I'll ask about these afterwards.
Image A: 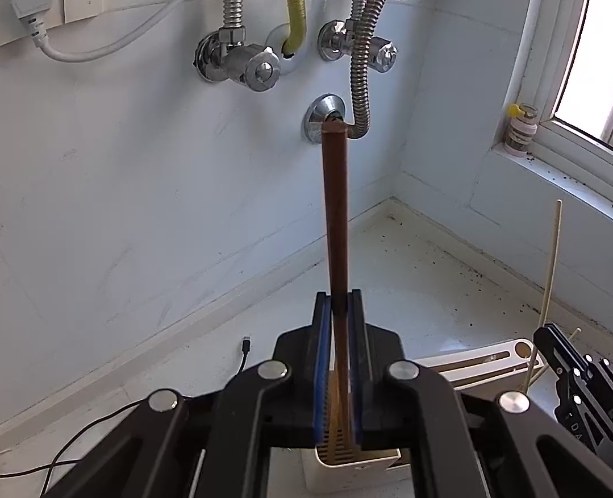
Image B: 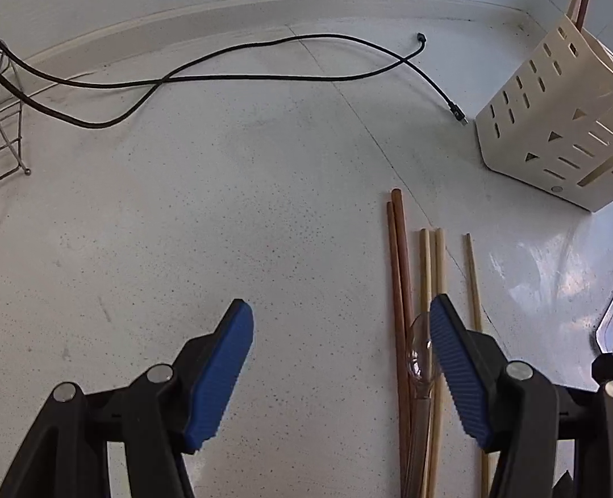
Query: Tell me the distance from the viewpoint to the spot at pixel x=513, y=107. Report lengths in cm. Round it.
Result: Approximately 27 cm
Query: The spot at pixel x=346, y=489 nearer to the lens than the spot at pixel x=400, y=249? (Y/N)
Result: Y
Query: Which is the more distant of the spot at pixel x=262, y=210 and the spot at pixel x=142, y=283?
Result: The spot at pixel x=262, y=210
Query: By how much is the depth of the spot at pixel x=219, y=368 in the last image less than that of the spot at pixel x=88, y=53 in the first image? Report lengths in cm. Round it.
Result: 9 cm
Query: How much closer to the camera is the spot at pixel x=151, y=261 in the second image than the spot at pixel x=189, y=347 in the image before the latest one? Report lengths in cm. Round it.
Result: 23 cm
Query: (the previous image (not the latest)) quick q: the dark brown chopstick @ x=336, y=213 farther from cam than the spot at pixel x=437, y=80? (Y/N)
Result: N
